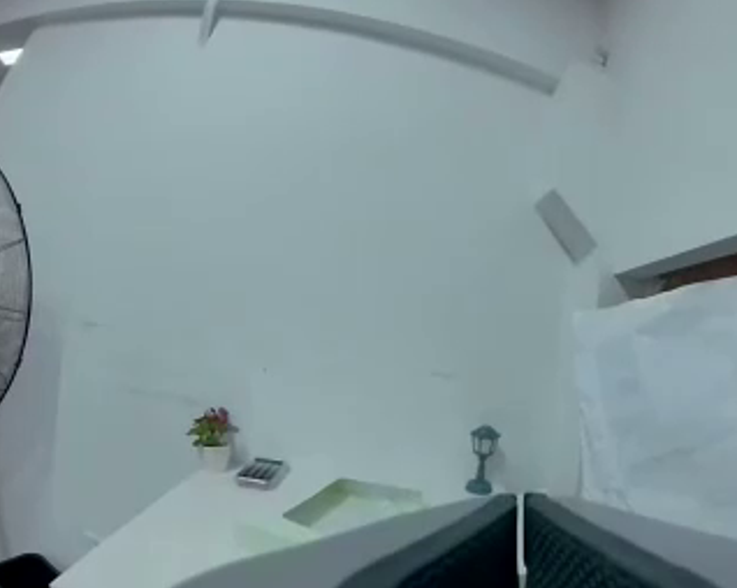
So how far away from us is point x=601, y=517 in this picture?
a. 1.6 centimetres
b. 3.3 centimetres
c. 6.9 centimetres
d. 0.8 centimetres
c
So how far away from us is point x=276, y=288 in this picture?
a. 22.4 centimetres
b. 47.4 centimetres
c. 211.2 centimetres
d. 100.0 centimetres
d
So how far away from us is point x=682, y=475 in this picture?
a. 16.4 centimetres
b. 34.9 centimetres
a
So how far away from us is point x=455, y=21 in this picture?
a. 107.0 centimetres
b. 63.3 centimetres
a
